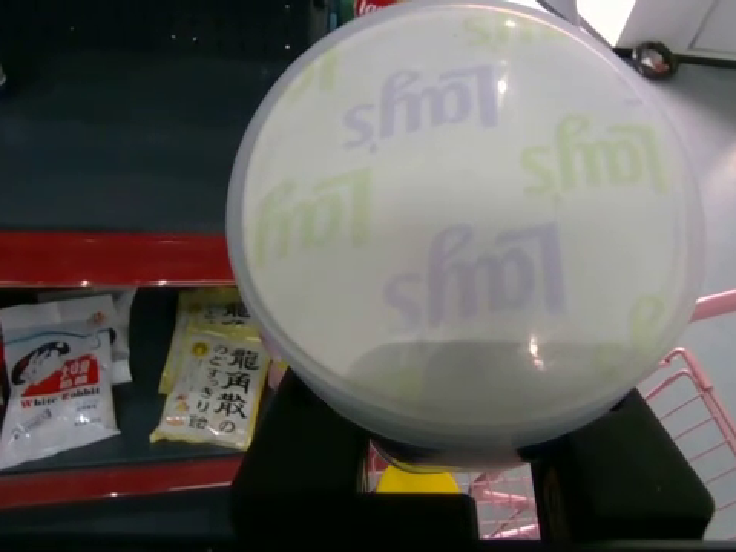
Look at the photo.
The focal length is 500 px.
What is the depth value of the surface at x=213, y=184 (millimetres)? Digits only. 412
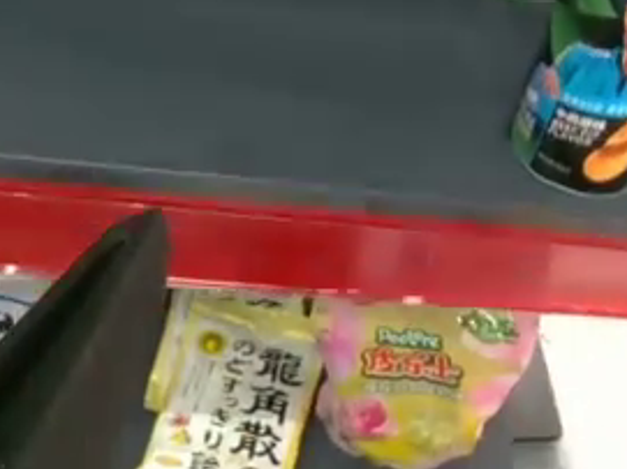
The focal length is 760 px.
What is the depth value of the surface at x=123, y=5 (millimetres)? Digits only. 382
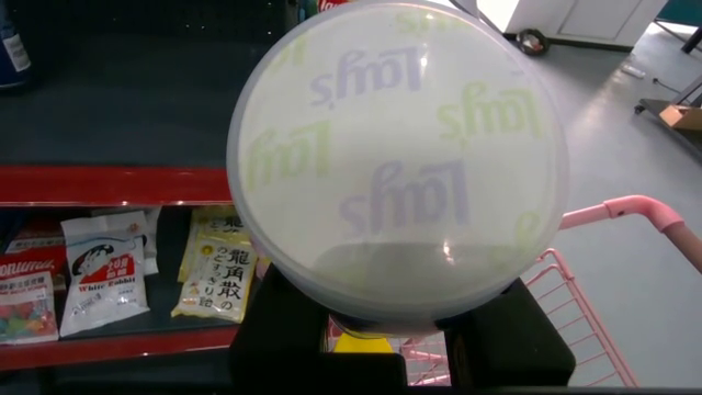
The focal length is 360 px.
What is the depth value of the surface at x=19, y=102 (millimetres)? Digits only. 400
